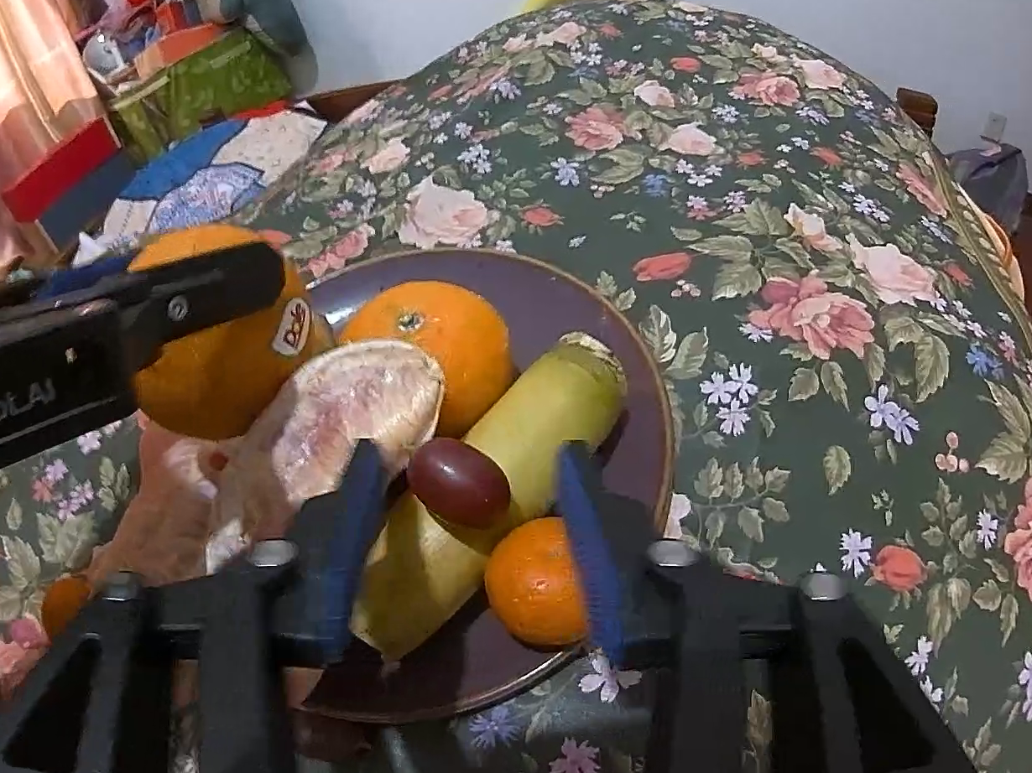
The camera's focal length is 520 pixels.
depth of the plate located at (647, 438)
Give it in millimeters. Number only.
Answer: 156
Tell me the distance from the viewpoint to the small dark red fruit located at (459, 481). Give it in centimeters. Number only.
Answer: 11.5
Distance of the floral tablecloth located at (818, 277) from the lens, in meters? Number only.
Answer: 0.209
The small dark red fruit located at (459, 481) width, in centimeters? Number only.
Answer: 2.5
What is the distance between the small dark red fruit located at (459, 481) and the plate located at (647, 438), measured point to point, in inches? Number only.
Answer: 2.8
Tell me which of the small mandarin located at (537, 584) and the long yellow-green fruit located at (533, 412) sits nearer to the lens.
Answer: small mandarin
